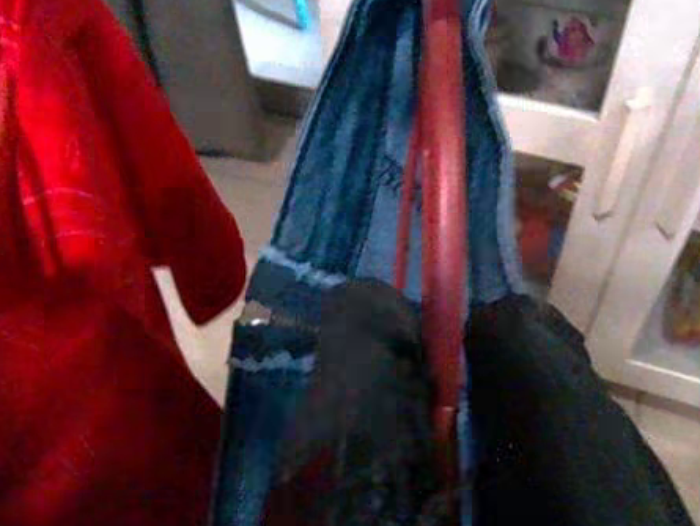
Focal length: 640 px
- distance from camera to pixel <628, 248>: 72.5cm
- camera range to pixel <474, 482>: 7.4cm
- depth at pixel <696, 123>: 58.4cm
- foreground pick, pixel <545, 112> vs pixel <428, 307>: pixel <428, 307>
- pixel <696, 147> z-depth: 59.6cm
- viewer distance to pixel <681, 131>: 59.5cm
